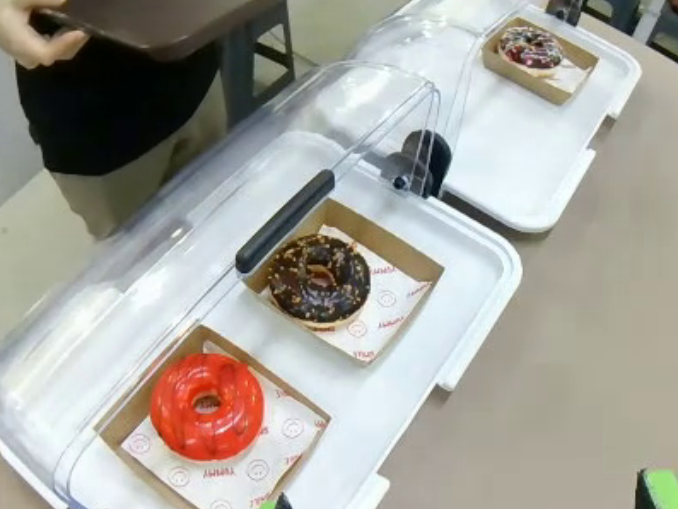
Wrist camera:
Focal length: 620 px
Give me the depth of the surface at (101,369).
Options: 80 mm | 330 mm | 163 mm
330 mm
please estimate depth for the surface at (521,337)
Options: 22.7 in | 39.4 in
22.7 in
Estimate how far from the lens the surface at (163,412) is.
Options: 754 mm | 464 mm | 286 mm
464 mm
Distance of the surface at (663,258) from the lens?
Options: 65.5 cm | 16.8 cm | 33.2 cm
65.5 cm
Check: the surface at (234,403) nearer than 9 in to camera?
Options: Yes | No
No
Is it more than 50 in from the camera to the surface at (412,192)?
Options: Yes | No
No
